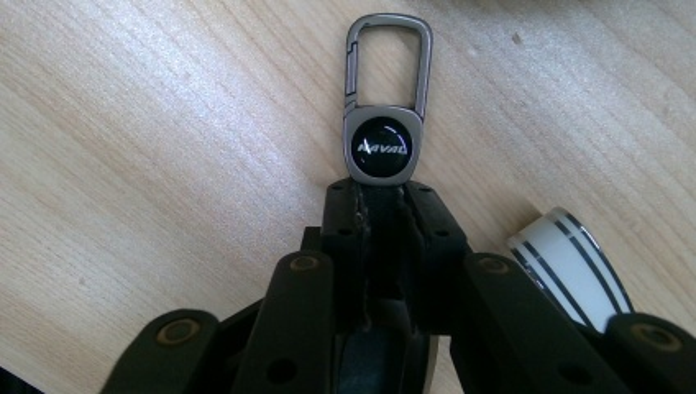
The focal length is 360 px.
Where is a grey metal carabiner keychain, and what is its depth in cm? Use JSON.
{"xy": [383, 127], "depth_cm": 8.0}
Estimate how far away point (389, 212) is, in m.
0.084
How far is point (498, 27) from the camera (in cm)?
9.2
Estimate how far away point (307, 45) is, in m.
0.094
